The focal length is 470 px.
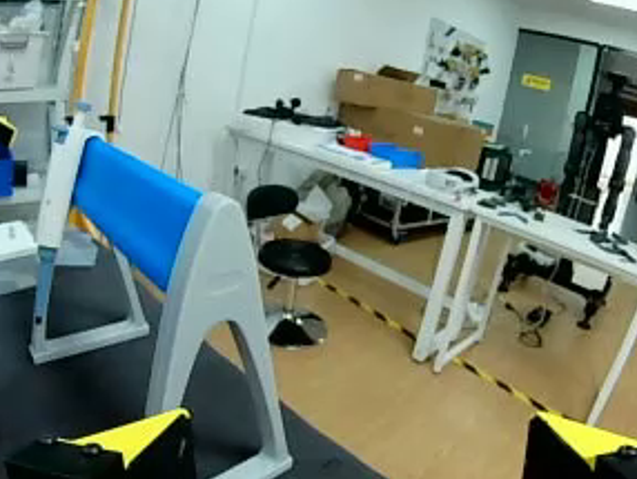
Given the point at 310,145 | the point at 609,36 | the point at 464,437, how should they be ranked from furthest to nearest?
the point at 609,36, the point at 310,145, the point at 464,437

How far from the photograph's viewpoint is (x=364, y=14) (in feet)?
11.257

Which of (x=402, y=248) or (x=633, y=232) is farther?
(x=633, y=232)

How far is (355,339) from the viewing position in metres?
2.135

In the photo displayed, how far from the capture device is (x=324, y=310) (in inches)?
92.92

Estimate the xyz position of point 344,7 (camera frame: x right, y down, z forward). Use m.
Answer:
(0.163, -1.763, 3.272)

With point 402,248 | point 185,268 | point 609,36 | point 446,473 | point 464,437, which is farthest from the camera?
point 609,36

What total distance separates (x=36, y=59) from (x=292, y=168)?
6.771ft

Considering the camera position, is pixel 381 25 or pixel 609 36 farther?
pixel 609 36

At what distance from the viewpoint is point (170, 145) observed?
106.03 inches

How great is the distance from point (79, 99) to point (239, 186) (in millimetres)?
1511

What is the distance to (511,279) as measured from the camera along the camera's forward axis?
119.92 inches

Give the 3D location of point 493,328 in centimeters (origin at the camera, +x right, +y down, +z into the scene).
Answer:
(94.8, 48.5, 240.6)

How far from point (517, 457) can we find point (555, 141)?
478.6 cm

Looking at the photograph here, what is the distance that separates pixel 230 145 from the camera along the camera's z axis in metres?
3.026

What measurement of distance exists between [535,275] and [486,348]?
133.1 cm

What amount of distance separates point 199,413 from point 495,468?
1339 millimetres

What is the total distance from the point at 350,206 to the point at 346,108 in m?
0.766

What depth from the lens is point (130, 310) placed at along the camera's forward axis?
574mm

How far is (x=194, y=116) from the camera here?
2.756 meters

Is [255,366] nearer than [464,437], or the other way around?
[255,366]

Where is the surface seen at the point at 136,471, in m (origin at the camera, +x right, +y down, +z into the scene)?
(-0.034, 0.041, 0.074)

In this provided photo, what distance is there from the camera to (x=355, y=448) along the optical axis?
4.846ft
